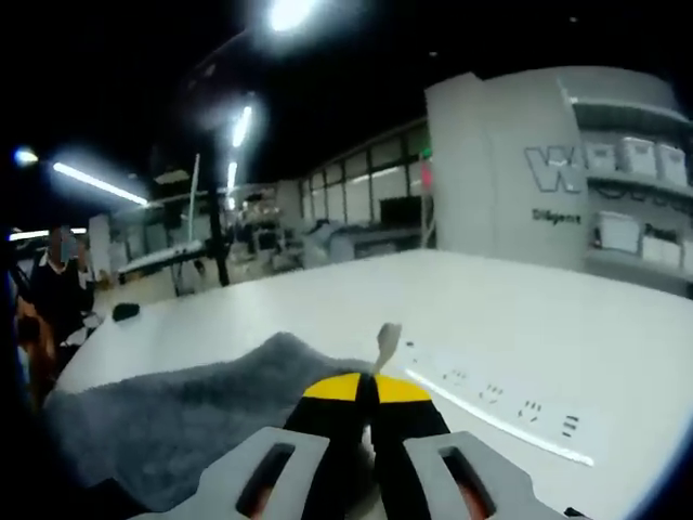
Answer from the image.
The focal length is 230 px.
For this image, determine the depth of point (334, 193). Measure in cm. Digits only.
530.5

What's the distance from my viewpoint to point (457, 420)? Measure in cm. Digits only.
14.0

Along the viewing direction, how far away is point (317, 275)? Measure in cm. Digits only.
63.7

Give me the range from the camera to point (319, 341). Measure in cm. Digits only.
28.5

Tell me the distance from the viewpoint to point (496, 364). Measure in cm. Digits only.
19.7

Is point (525, 284) more in the foreground than point (462, 95)? True or false?
True

